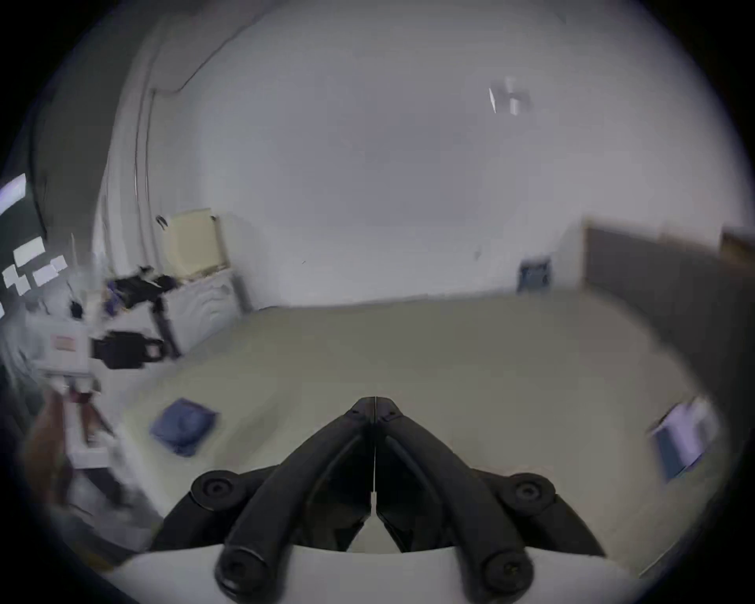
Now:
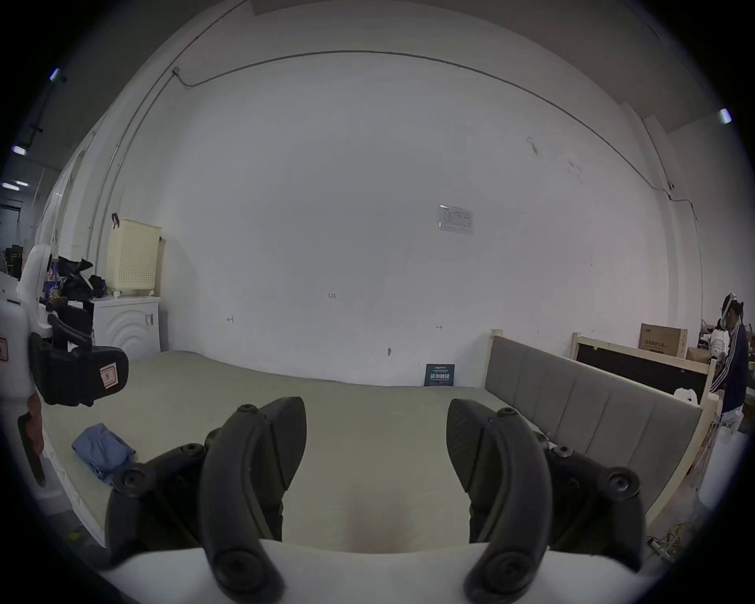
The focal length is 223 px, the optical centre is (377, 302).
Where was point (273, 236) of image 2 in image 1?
[325, 167]
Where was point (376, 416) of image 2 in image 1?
[476, 323]
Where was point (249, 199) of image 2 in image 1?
[287, 143]
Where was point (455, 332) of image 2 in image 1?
[543, 224]
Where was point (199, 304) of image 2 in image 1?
[270, 258]
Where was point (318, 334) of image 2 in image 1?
[398, 250]
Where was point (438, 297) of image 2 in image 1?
[517, 187]
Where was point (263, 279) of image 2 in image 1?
[327, 211]
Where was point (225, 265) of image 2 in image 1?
[285, 211]
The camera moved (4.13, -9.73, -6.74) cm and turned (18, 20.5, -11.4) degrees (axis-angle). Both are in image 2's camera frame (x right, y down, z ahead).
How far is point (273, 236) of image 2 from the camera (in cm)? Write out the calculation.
Same point in image 1: (325, 167)
Lens distortion: too large to triangulate
Estimated depth ≈ 117.6 cm
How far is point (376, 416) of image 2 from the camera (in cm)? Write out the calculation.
Same point in image 1: (476, 323)
Lens distortion: too large to triangulate
Estimated depth ≈ 82.4 cm
